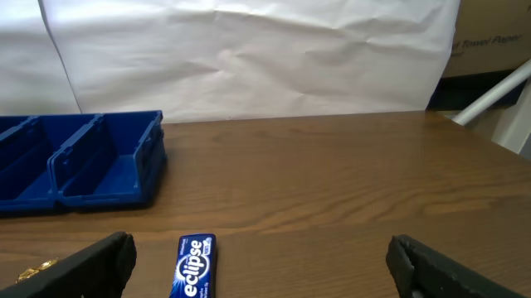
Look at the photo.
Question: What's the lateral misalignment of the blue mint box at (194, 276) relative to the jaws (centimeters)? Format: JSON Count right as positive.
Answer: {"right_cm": -6.7}

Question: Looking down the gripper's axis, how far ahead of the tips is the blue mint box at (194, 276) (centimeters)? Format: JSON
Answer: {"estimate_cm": 9.2}

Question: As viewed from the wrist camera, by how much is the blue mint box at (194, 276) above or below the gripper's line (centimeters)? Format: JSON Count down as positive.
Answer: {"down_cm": 14.8}

